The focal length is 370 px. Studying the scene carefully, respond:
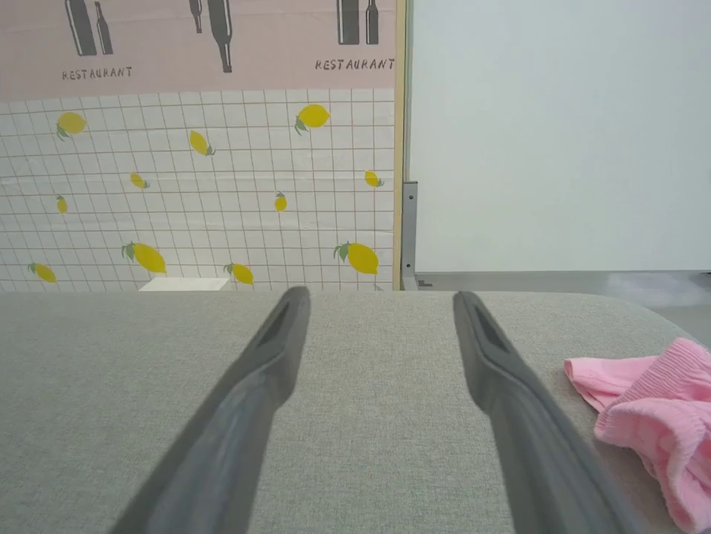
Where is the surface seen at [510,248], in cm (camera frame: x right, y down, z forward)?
(46.3, -5.5, 107.4)

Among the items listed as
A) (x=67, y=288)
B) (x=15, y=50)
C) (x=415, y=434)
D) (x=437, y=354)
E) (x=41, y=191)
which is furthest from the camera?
(x=67, y=288)

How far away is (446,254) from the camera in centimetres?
109.7

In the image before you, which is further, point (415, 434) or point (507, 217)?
point (507, 217)

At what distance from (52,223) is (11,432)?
95.9 cm

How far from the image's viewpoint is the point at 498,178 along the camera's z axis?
0.990m

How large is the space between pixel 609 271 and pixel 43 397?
129.9cm

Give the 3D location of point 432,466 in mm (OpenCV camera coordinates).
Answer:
(49, 126, 230)

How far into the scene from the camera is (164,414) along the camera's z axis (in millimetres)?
279

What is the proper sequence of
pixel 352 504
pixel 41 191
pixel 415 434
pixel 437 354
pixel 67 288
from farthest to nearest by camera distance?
pixel 67 288
pixel 41 191
pixel 437 354
pixel 415 434
pixel 352 504

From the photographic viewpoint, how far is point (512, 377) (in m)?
0.075

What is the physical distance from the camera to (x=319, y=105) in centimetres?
82.4

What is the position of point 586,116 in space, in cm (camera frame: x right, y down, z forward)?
(59.5, -38.7, 90.7)

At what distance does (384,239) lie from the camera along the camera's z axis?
0.939 meters

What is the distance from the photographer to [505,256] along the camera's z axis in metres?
1.095

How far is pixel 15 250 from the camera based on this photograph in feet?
3.446

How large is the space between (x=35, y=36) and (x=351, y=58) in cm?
71.6

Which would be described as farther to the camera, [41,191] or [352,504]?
[41,191]

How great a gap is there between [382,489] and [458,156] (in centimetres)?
91.0

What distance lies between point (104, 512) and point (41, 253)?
113.4 centimetres

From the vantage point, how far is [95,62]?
0.822m

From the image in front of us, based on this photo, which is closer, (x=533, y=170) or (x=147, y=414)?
(x=147, y=414)

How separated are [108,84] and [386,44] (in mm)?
639
